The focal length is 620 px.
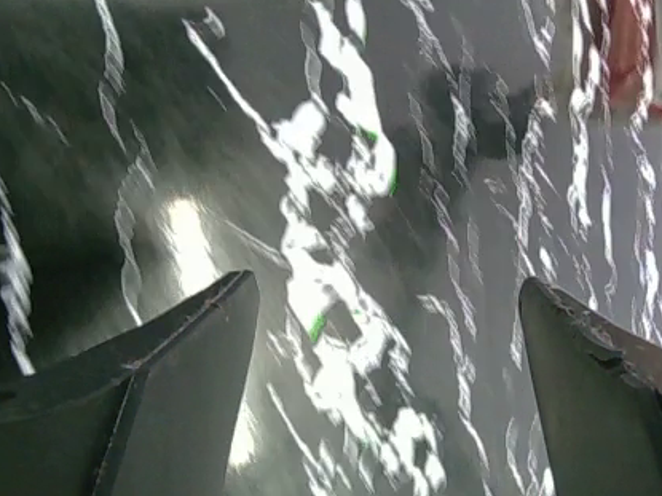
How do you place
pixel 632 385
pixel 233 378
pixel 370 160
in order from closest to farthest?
pixel 632 385 < pixel 233 378 < pixel 370 160

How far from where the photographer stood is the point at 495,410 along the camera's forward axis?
303 mm

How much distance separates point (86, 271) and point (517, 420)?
0.242 m

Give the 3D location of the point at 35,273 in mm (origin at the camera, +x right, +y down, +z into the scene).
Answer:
(-66, 6, 148)

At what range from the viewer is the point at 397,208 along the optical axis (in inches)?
9.36

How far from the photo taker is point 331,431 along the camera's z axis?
22.1 centimetres

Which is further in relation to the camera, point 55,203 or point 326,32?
point 326,32

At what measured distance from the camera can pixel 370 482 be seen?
23.9 cm

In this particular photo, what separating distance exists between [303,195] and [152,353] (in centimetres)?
11.2

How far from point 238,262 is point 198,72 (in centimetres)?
5.5

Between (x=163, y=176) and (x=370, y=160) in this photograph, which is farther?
(x=370, y=160)

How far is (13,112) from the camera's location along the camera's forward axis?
0.142 meters

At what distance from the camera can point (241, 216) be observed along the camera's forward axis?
187 millimetres

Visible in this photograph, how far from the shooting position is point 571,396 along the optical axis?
0.107 metres

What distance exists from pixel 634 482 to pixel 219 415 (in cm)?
7.6

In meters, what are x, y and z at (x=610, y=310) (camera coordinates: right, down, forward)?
(0.189, 0.042, 0.406)

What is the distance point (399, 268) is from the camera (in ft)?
0.791

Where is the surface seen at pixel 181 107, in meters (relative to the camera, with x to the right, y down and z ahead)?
(-0.040, -0.038, 0.170)

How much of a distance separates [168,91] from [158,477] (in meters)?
0.105

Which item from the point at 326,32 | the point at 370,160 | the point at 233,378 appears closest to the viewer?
the point at 233,378

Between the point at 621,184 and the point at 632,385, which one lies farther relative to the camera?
the point at 621,184

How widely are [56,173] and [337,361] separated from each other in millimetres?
112

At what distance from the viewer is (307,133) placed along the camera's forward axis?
0.663 feet
